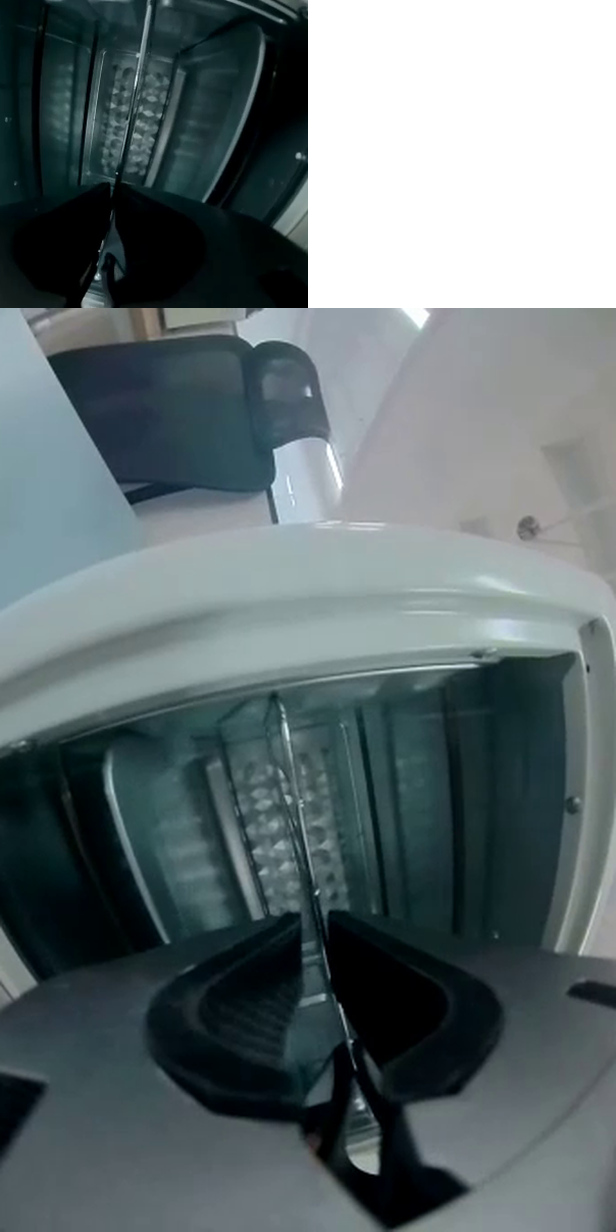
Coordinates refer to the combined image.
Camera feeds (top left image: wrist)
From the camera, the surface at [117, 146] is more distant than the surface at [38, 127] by 210 mm.
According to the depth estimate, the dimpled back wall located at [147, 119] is 298 mm from the camera.
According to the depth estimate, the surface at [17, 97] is 86 mm from the camera.
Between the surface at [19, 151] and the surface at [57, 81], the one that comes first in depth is the surface at [19, 151].
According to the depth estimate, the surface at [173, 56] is 216 mm from the camera.
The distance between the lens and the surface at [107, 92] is 267 mm.
